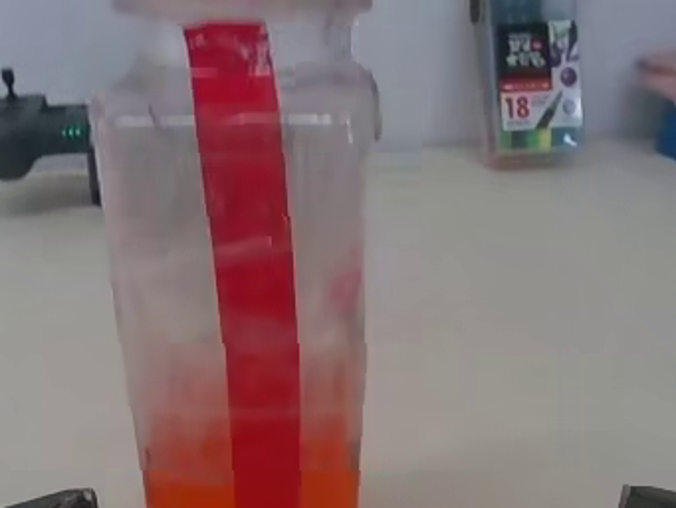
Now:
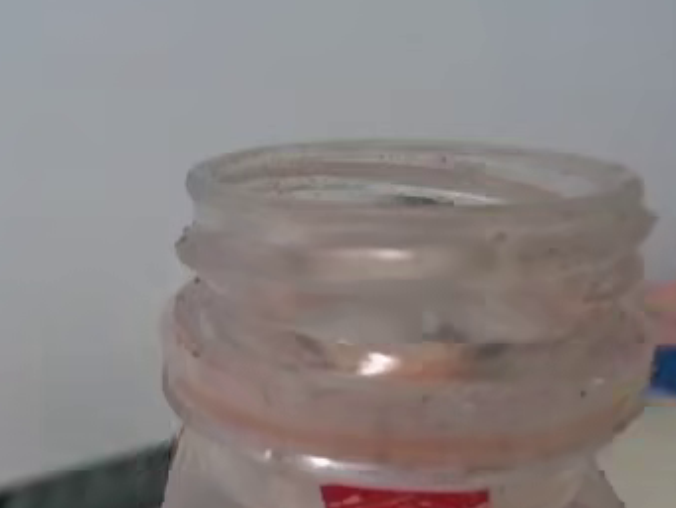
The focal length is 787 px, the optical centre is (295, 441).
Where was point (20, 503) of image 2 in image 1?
[74, 109]
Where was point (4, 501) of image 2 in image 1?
[62, 108]
